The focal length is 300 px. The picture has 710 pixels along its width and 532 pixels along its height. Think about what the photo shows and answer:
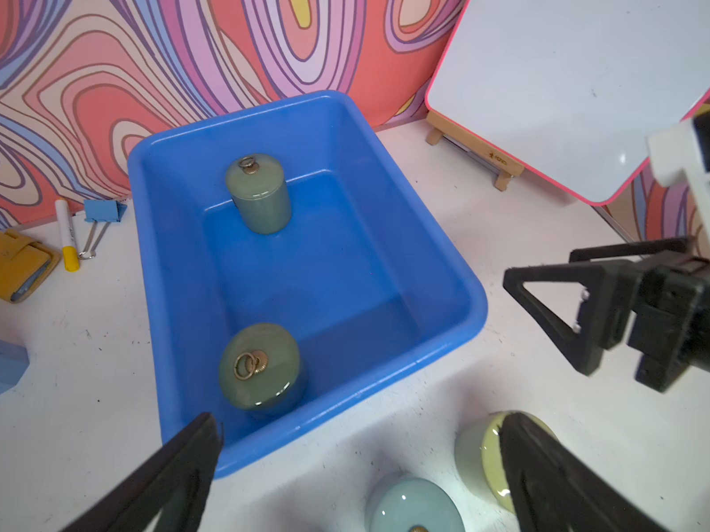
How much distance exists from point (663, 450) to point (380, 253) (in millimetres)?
409

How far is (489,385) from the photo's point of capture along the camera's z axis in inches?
14.86

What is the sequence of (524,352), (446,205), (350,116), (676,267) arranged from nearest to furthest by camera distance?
(676,267)
(524,352)
(350,116)
(446,205)

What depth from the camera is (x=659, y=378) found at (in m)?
0.17

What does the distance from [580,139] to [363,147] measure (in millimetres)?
333

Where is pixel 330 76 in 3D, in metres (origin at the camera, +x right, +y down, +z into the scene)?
(-0.042, -0.315, 0.523)

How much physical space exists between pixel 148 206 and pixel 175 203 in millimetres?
81

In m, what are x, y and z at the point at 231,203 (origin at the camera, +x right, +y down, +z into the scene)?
(-0.205, -0.098, 0.500)

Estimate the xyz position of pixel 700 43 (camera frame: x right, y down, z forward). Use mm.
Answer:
(421, -254, 352)

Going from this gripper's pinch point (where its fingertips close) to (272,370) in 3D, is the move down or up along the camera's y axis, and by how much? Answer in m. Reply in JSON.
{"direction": "down", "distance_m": 0.045}

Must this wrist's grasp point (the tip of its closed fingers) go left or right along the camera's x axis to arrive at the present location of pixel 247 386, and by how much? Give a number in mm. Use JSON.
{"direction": "left", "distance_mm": 102}

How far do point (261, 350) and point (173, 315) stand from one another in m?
0.09

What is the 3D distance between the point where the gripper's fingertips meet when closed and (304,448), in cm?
29.3

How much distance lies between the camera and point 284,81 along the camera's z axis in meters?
0.50

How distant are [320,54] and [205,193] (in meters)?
0.28

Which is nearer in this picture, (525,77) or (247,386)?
(247,386)

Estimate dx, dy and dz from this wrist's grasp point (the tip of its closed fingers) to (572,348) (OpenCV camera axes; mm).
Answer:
(139, 1, 95)

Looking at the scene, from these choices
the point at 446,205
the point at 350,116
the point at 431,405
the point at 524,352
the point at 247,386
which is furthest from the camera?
the point at 446,205

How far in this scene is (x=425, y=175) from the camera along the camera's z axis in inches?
21.43

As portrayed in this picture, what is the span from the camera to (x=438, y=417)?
1.182 ft

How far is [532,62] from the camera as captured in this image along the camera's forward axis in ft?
1.48

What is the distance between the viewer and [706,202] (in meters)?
0.16

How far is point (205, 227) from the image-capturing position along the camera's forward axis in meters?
0.48

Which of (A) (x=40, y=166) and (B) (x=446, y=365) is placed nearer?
(B) (x=446, y=365)

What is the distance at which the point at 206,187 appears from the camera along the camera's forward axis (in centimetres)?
46.8

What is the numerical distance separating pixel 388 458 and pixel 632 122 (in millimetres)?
530

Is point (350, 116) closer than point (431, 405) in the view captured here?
No
